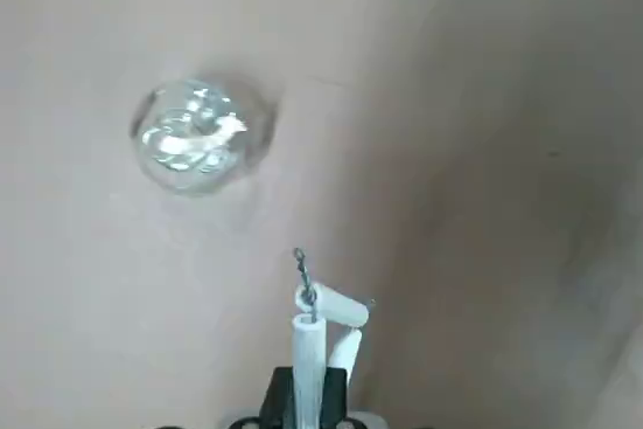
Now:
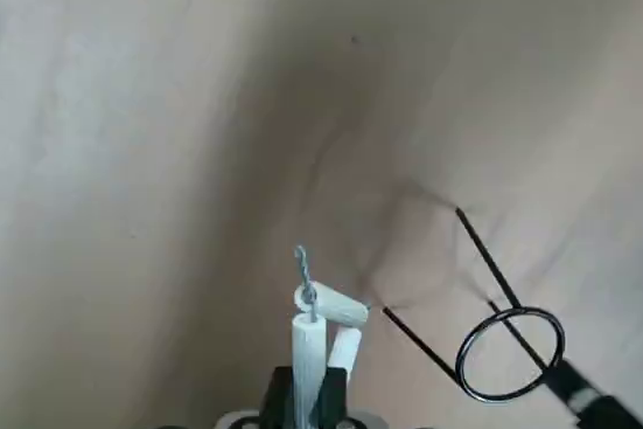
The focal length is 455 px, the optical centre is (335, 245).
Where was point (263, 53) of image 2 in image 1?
[451, 180]
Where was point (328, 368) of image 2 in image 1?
on the gripper
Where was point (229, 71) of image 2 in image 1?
[422, 200]
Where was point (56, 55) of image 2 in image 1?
[282, 207]
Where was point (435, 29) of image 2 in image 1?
[610, 135]
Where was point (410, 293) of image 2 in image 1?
[603, 384]
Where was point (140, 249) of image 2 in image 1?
hidden
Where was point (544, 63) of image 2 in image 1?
out of view
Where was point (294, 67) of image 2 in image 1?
[479, 187]
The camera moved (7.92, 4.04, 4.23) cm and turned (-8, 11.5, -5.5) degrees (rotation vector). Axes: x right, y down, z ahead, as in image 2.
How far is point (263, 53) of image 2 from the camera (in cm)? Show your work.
In image 1: (451, 180)
Lens distortion: small
Corrected for the turn = (451, 180) rotated by (8, -11.5, 5.5) degrees = (368, 124)
Shift in x = 368 - 263 = 105 px
Pixels from centre = 368 - 335 = 33 px
Depth = (focal length × move right - pixels from centre × move ahead) / shift = (455 × 7.92 - 33 × 4.23) / 105 = (3603.6 - 139.59) / 105 = 3464.01 / 105 = 33.0 cm
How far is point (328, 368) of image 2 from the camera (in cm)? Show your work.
In image 1: it moves with the camera, so can't triangulate
Depth ≈ 14.7 cm
